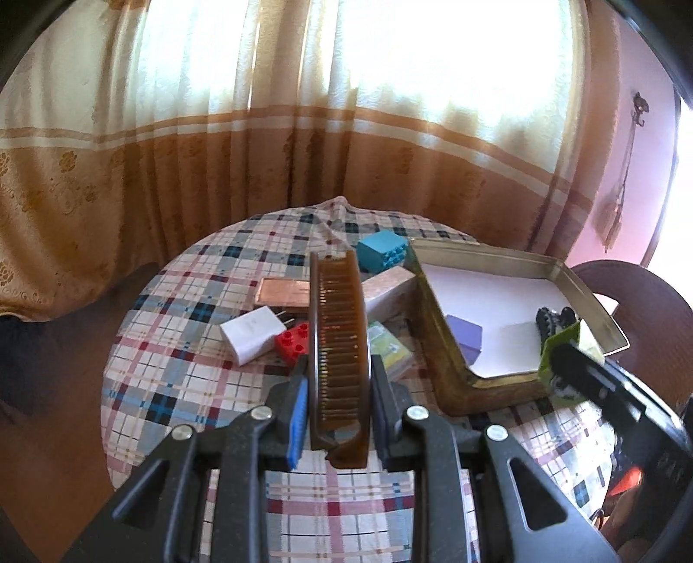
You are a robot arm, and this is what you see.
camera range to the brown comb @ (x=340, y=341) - 0.107 meters.
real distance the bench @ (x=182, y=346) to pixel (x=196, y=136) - 0.815 meters.
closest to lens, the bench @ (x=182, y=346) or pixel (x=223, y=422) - Pixel (x=223, y=422).
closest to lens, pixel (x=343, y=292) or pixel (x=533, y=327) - Pixel (x=343, y=292).
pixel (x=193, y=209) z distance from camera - 0.831 meters.
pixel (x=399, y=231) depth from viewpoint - 0.411 meters.
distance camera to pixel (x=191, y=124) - 0.640 meters.
